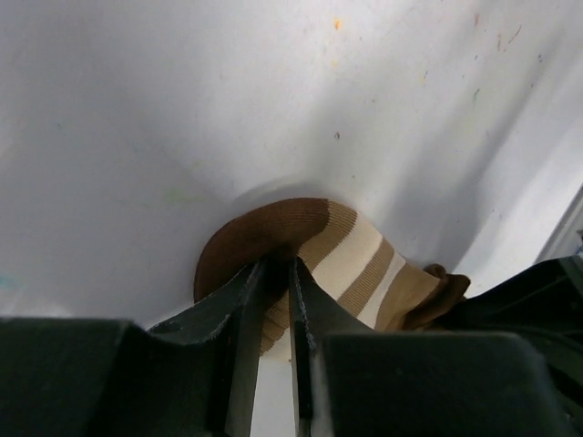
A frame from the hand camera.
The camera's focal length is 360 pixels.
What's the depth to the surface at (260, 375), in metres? 0.175
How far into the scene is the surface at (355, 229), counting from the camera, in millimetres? 171
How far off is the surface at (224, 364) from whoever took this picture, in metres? 0.069
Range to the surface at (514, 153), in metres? 0.245
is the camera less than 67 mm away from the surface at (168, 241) nope
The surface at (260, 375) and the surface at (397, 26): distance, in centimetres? 17.3
